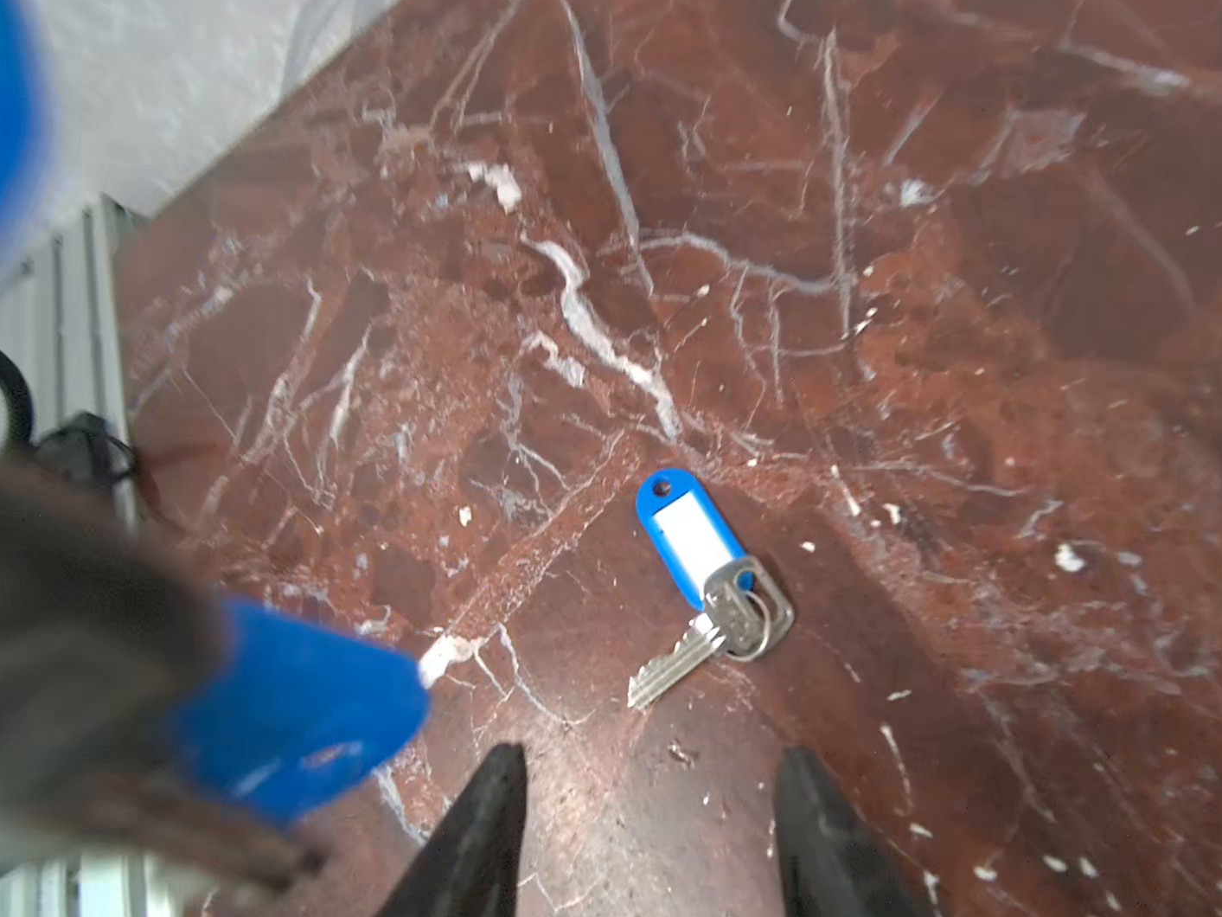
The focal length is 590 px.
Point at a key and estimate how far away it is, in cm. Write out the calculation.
Position in the image: (666, 669)
Opposite edges: (630, 706), (715, 626)
Apparent size = √((715 - 630)² + (706 - 626)²) = 117 px
True size ≈ 3.3 cm
Depth = focal length × true size / apparent size = 590 × 3.3 / 117 = 16.6 cm
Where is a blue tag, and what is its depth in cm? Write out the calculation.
Position in the image: (689, 532)
Opposite edges: (650, 477), (713, 572)
Apparent size = √((713 - 650)² + (572 - 477)²) = 114 px
True size ≈ 3.8 cm
Depth = focal length × true size / apparent size = 590 × 3.8 / 114 = 19.7 cm
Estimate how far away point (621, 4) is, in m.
0.307
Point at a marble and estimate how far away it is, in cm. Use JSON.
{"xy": [988, 233], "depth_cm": 19.1}
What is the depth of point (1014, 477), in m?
0.162
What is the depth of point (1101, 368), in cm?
16.4
